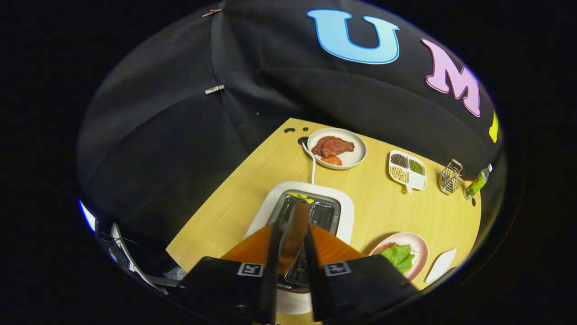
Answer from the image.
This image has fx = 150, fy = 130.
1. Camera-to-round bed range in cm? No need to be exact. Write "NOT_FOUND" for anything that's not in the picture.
NOT_FOUND
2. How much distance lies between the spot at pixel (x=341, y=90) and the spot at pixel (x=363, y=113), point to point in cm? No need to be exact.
about 14cm
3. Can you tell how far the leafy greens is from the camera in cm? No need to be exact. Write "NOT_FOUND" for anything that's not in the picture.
about 20cm
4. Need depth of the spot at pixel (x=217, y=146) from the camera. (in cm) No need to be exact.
about 69cm
